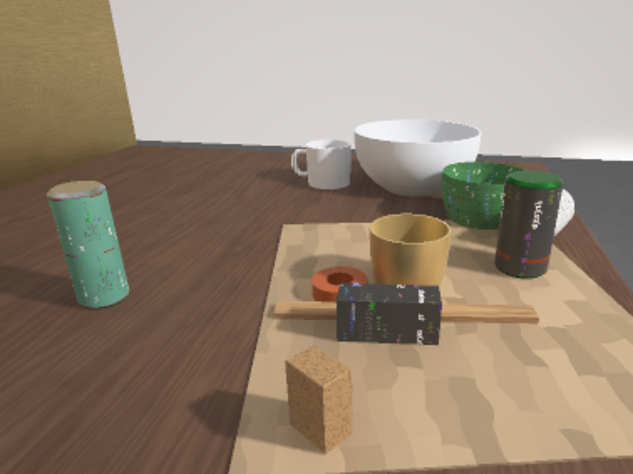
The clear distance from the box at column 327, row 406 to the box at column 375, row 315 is 3.6 inches.
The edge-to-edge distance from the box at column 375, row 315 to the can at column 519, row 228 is 6.0 inches.
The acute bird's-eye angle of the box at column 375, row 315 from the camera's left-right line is 9 deg.
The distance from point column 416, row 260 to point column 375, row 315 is 3.5 inches.
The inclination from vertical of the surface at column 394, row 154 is 5 deg.
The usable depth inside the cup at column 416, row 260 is 2.8 inches.
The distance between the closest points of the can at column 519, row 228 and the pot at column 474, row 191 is 3.4 inches.
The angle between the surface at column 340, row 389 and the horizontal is 89 deg.
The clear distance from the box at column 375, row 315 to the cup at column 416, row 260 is 1.6 inches.
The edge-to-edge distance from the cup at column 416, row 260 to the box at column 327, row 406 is 7.0 inches.
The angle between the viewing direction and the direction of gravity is 67 deg.
